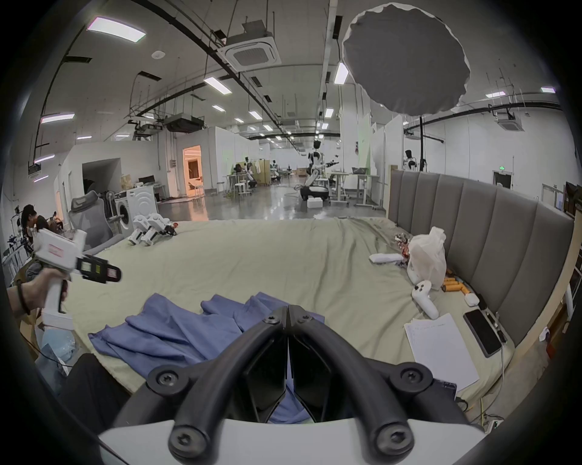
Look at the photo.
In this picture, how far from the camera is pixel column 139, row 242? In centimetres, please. It's roughly 86.3 centimetres from the lens.
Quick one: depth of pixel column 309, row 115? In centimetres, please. It's roughly 645.4 centimetres from the lens.
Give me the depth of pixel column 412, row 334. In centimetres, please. I'd say 28.6 centimetres.
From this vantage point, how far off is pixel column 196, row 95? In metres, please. I'd say 4.867 metres.
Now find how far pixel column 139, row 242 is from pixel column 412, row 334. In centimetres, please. That's roughly 143.5 centimetres.
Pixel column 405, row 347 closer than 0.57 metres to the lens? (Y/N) Y
